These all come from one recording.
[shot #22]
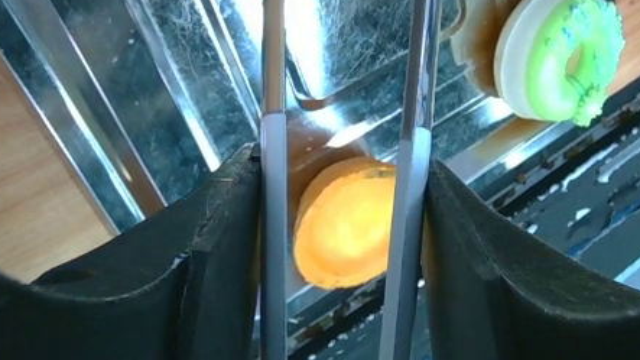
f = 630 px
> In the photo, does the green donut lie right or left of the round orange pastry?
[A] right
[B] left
[A] right
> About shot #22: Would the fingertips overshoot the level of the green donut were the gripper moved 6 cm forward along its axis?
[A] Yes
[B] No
[B] No
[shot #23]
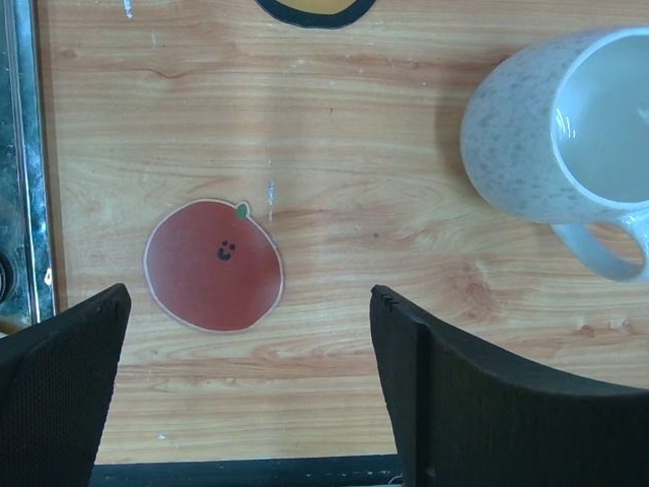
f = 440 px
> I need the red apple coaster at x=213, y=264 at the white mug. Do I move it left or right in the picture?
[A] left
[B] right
[B] right
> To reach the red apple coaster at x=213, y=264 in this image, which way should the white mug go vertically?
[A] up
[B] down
[B] down
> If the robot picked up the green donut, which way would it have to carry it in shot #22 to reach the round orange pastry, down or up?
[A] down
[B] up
[A] down
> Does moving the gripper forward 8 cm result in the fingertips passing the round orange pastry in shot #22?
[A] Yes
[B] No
[A] Yes
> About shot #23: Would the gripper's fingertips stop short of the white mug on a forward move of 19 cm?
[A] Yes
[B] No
[B] No
